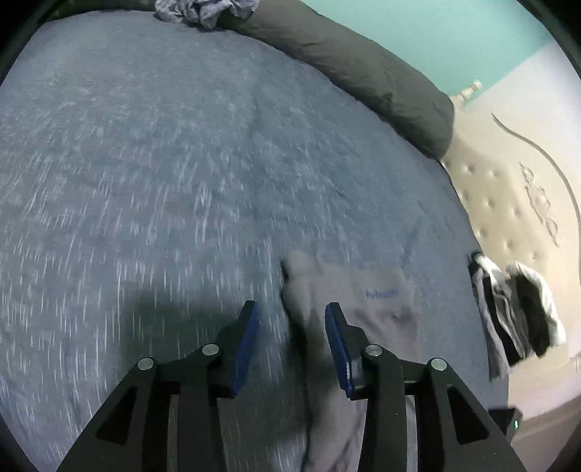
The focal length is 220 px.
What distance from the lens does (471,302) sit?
440mm

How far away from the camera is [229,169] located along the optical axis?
0.579ft

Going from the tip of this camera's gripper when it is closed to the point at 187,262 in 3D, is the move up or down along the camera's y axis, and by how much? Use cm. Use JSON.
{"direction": "up", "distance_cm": 2.5}

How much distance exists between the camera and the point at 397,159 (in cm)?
52.1

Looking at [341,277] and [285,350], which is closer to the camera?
[285,350]

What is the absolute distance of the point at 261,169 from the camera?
20.2 cm

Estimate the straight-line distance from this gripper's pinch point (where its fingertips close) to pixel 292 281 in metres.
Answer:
0.027

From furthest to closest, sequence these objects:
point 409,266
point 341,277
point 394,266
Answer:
point 409,266 > point 394,266 > point 341,277

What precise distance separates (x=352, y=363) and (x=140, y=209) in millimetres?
144

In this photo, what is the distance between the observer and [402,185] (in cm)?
43.8

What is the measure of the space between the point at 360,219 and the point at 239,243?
0.166 metres

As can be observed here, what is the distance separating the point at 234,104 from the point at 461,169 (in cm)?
103.4

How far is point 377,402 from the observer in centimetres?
5.0

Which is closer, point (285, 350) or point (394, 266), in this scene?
point (285, 350)

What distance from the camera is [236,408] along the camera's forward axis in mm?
102

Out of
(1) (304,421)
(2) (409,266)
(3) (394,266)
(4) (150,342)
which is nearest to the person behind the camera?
(4) (150,342)

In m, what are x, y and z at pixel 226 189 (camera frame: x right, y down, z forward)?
(-0.051, -0.044, 0.167)

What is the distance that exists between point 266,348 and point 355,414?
9.1cm

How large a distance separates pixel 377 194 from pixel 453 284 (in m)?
0.288

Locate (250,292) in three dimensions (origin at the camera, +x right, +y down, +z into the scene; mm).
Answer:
(-27, 30, 142)

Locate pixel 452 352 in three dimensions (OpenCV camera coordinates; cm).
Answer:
(28.9, 19.1, 29.0)

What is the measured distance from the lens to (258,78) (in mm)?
303

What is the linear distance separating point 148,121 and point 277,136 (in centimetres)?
15.0

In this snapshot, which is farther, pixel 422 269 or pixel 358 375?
pixel 422 269

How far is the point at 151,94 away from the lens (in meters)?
0.157

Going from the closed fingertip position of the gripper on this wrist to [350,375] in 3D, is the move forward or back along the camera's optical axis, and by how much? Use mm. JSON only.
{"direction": "back", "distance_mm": 63}

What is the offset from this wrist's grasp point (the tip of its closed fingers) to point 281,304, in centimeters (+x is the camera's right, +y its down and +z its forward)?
(-0.7, 0.6, 2.1)
